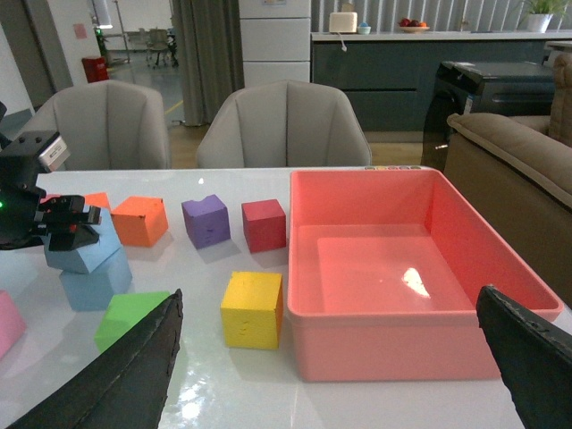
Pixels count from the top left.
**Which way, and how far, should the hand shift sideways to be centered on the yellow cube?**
Left: 0.045m.

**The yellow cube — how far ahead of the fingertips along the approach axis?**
0.201m.

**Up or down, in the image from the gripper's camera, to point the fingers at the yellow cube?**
Down.

